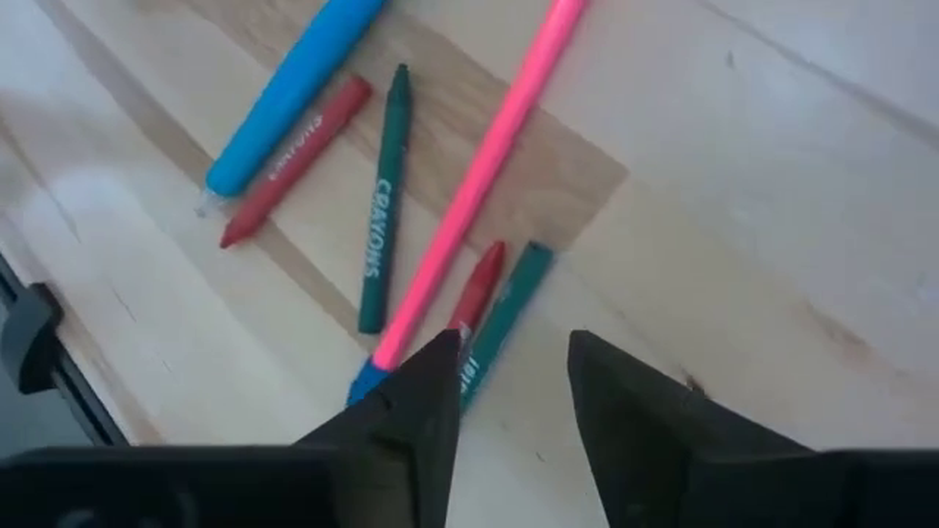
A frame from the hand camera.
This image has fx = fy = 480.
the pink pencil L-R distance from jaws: 8 mm left
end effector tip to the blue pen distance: 119 mm
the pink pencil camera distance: 141 mm
